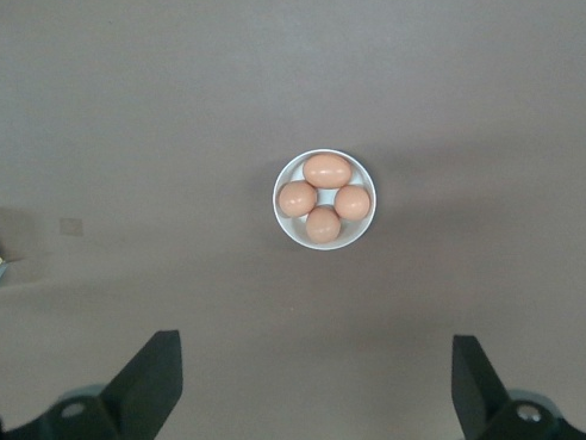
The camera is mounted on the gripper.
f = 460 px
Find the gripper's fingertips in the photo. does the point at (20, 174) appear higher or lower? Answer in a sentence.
In the photo, the point at (20, 174) appears higher than the gripper's fingertips.
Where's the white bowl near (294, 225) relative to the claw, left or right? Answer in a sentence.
To reach the white bowl near (294, 225), the hand has to go left.
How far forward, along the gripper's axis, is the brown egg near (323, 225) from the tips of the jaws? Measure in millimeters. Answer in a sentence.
The fingertips would come level with the brown egg near (323, 225) after a forward move of 363 mm.
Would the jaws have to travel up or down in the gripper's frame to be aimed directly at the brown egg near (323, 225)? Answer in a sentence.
In the tool frame, the vertical direction toward the brown egg near (323, 225) is down.
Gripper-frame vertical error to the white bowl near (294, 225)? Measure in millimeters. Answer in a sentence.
In the gripper's own frame, the vertical correction needed to align with the white bowl near (294, 225) is 42 mm down.
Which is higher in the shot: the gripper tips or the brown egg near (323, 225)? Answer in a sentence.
In the shot, the brown egg near (323, 225) appears higher than the gripper tips.
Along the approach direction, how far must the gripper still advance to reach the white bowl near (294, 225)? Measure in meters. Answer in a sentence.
The axial distance from the jaws to the white bowl near (294, 225) is 0.382 m.
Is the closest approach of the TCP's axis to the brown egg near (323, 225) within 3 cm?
no
